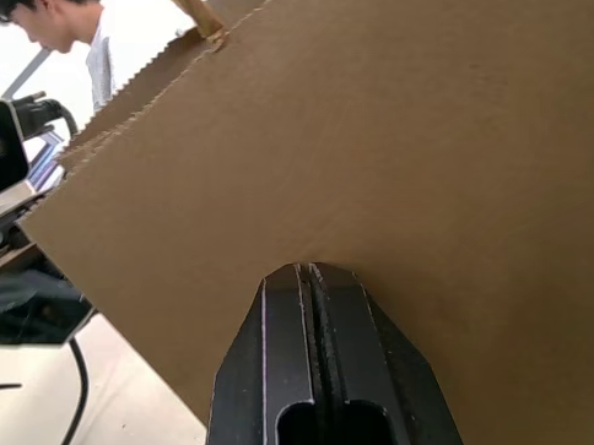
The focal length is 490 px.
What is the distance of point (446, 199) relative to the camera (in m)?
0.09

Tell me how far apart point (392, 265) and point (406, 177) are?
0.060ft

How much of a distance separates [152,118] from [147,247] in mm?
28

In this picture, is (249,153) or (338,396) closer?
(338,396)

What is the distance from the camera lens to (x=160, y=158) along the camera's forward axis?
100 mm

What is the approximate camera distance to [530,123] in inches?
3.33

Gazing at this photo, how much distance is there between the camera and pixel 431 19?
0.09 m

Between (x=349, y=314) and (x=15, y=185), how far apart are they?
0.597 feet

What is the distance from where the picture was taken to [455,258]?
0.308ft

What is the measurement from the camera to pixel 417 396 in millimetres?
64

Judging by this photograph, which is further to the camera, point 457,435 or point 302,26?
point 302,26

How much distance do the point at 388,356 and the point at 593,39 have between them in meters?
0.06

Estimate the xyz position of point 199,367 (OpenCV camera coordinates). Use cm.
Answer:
(-2.3, 3.4, 11.3)

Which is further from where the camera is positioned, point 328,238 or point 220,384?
point 328,238

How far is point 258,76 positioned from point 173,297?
51 mm

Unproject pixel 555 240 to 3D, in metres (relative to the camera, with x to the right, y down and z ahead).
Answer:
(0.046, 0.003, 0.089)

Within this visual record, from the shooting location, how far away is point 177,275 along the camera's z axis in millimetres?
106

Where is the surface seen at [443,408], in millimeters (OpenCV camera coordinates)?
(19, 25, 64)

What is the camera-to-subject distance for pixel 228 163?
9.8cm

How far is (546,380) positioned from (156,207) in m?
0.09

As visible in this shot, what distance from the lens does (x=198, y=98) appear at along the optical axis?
9.5 cm
